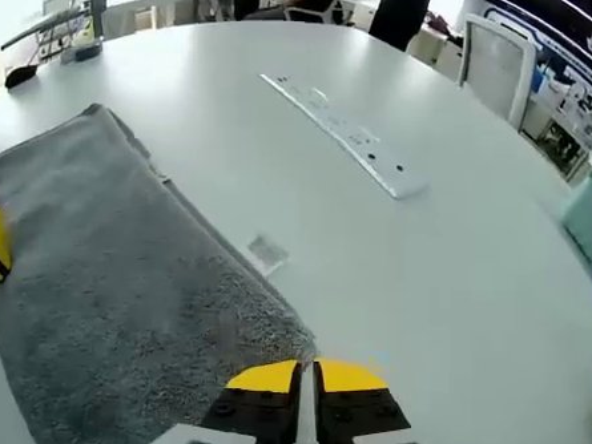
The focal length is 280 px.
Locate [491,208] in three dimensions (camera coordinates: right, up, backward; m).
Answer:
(0.238, 0.020, -0.284)

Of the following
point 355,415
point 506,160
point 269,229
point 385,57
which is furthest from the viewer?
point 385,57

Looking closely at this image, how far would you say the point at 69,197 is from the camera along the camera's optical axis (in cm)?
17.7

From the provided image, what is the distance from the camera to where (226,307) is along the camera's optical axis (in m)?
0.150

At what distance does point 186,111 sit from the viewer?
0.292 m

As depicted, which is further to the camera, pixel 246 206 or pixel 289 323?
pixel 246 206

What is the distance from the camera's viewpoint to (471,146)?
15.02 inches

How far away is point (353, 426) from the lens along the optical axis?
6.2 cm

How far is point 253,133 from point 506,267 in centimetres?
29.6

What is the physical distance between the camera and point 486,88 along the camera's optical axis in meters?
0.772

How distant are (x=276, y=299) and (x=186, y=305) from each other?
0.052 metres

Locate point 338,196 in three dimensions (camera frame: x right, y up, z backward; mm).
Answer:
(37, 23, -241)

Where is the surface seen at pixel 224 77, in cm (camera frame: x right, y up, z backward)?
(-10.5, 21.2, -36.5)

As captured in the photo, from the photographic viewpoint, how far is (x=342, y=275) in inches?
7.50

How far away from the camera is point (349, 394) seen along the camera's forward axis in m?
0.078

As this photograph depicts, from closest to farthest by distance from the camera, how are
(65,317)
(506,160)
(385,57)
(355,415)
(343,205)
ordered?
(355,415)
(65,317)
(343,205)
(506,160)
(385,57)

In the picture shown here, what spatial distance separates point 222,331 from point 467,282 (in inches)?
7.79

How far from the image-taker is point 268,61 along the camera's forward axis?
434mm

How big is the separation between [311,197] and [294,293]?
89 millimetres

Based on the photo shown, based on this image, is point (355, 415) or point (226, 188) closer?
point (355, 415)

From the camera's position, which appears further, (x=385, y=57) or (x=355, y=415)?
(x=385, y=57)

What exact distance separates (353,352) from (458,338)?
0.087 m

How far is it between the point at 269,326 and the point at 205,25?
2.536 ft
